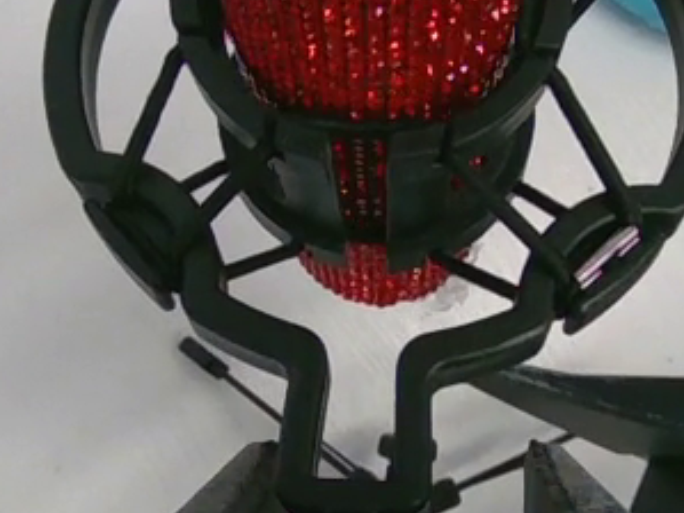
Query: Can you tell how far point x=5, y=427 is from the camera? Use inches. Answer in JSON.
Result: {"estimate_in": 16.6}
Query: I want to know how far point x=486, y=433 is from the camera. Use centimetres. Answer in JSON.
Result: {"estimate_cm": 43.8}
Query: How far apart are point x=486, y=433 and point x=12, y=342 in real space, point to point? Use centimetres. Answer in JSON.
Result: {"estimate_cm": 20.7}
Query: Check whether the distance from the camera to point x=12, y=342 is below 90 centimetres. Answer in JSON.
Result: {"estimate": true}
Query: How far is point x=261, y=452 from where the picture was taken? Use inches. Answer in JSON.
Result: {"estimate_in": 5.4}
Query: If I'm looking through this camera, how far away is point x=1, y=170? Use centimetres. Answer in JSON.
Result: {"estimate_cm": 43.5}
